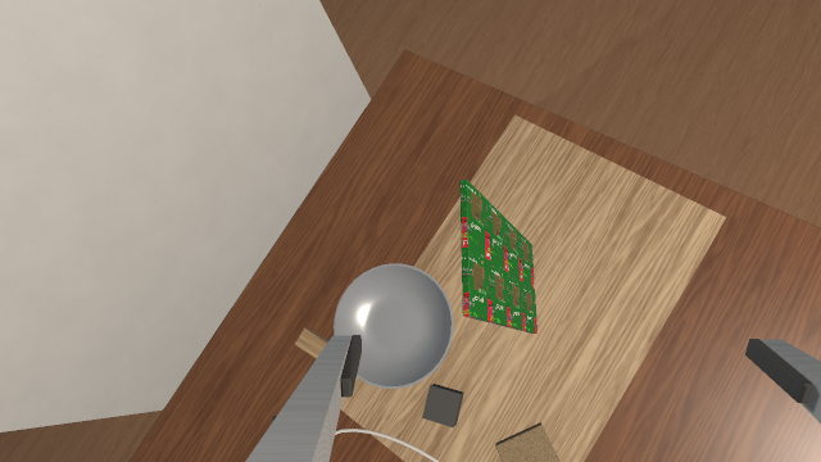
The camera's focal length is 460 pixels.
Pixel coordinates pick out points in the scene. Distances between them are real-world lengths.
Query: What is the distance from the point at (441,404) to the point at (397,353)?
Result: approx. 0.10 m
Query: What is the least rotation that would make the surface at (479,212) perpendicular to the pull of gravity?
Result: approx. 75 deg
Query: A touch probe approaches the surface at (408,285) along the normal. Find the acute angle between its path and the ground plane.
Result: approx. 51 deg
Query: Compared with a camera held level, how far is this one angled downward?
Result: approx. 71 deg
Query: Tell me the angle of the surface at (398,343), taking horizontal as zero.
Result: approx. 0 deg
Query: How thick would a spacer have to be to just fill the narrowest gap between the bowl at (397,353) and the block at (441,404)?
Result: approx. 0.01 m
